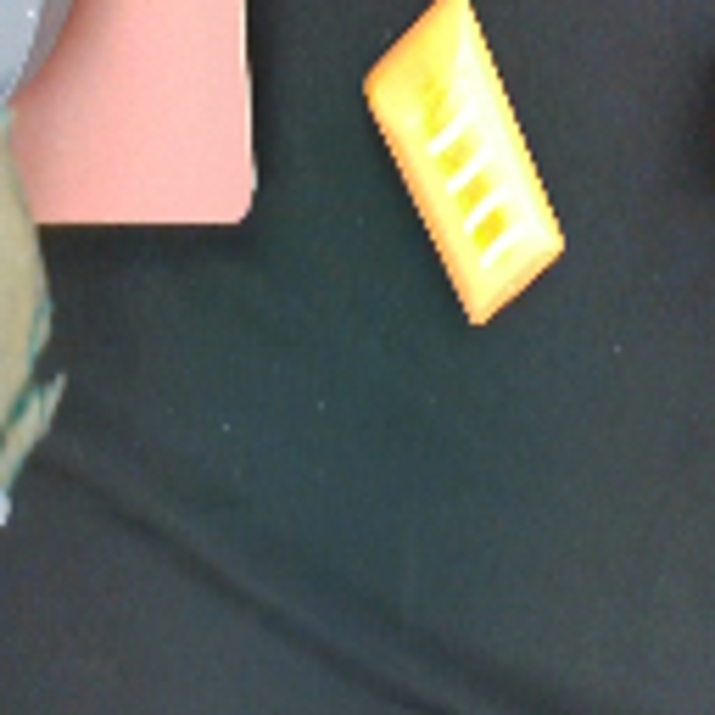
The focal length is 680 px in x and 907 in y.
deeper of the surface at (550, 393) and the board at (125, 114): surface at (550, 393)
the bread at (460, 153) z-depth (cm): 27.7
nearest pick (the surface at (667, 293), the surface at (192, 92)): surface at (192, 92)
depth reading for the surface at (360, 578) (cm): 36.3
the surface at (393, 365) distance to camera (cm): 32.7
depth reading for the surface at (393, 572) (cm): 36.2
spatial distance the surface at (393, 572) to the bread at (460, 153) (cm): 17.2
